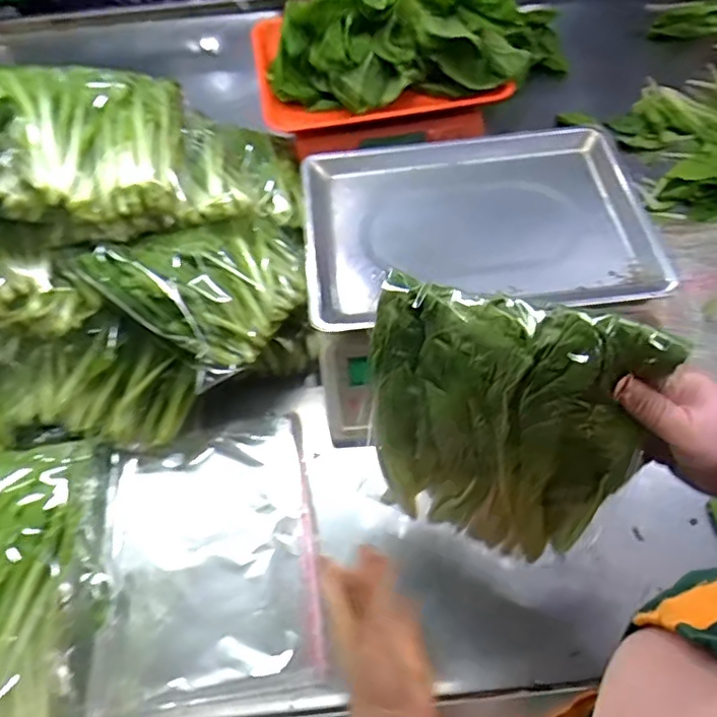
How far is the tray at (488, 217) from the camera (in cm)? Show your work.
Edge pixels: (305, 248), (646, 213)
Actual size ≈ 36.0 cm
Apparent size = √((646 - 305)² + (248 - 213)²) = 343 px
Focal length ≈ 600 px
Distance = focal length × actual size / apparent size = 600 × 36.0 / 343 = 63.0 cm
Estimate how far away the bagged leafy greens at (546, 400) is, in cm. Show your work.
Edge pixels: (379, 297), (687, 358)
Actual size ≈ 22.4 cm
Apparent size = √((687 - 379)² + (358 - 297)²) = 314 px
Distance = focal length × actual size / apparent size = 600 × 22.4 / 314 = 42.8 cm
